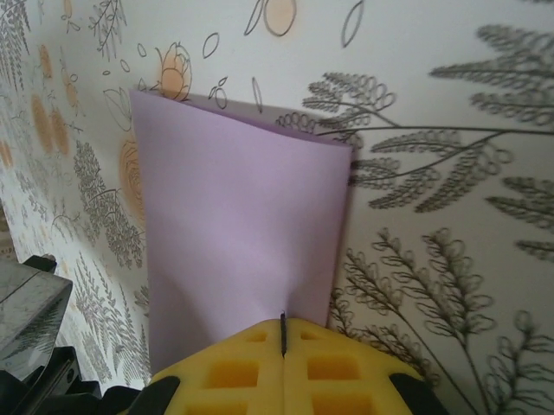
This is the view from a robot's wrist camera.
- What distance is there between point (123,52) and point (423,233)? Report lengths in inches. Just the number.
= 5
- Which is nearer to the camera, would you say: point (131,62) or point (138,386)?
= point (131,62)
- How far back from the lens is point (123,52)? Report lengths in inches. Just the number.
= 5
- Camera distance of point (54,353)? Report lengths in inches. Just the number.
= 6
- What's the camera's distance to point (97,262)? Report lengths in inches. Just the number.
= 9
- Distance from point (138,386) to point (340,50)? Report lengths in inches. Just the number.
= 10
